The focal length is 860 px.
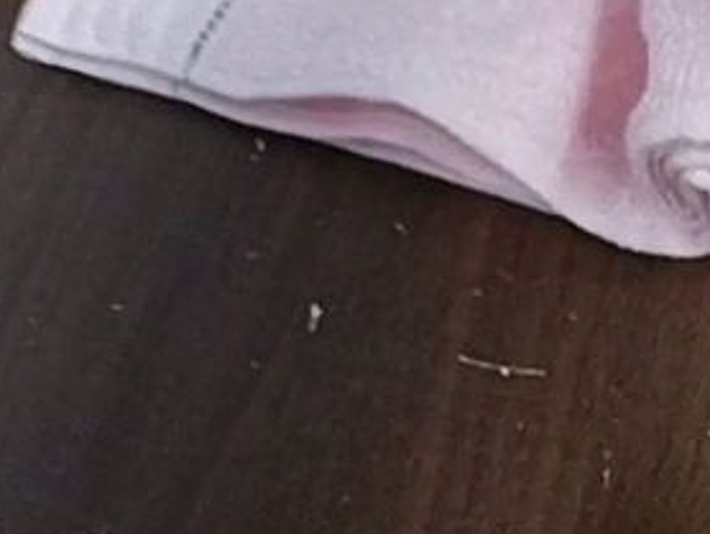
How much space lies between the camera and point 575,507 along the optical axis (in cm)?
15.9

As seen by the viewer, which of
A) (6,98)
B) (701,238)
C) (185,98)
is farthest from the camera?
(6,98)

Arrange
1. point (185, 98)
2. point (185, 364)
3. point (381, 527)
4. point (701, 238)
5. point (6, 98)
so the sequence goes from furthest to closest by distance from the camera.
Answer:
point (6, 98) → point (185, 98) → point (185, 364) → point (381, 527) → point (701, 238)

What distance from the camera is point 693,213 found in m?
0.145

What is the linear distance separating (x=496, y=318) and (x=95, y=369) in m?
0.103

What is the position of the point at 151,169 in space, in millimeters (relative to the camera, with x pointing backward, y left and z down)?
(-225, 54, -25)

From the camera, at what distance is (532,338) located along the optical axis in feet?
0.566

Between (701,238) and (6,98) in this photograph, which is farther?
(6,98)

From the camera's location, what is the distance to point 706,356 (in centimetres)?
15.7

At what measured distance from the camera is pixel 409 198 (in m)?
0.193

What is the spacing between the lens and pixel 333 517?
0.177 metres

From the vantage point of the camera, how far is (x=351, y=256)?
0.636 ft

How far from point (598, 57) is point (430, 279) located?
0.059m

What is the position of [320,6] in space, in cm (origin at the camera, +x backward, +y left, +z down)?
(-20.5, 0.9, -6.4)

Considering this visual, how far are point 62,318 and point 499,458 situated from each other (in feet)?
0.397

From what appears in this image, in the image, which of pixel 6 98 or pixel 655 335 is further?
pixel 6 98

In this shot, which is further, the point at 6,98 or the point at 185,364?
the point at 6,98

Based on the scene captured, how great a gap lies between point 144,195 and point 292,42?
5.7 centimetres

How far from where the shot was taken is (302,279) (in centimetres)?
19.7

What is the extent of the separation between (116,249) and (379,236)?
0.074 m

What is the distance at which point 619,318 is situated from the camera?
0.547ft

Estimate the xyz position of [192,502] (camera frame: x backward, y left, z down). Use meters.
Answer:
(-0.190, 0.037, 0.053)
